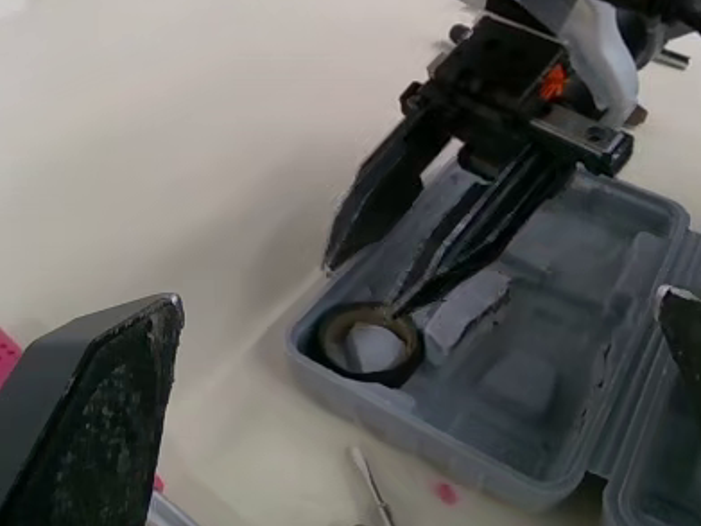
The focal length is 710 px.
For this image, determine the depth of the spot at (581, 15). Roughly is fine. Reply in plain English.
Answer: Approximately 21 cm.
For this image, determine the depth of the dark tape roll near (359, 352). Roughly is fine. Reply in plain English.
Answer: Approximately 28 cm.
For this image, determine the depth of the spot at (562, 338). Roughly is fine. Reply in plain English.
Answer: Approximately 29 cm.
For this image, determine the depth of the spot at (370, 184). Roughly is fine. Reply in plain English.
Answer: Approximately 24 cm.
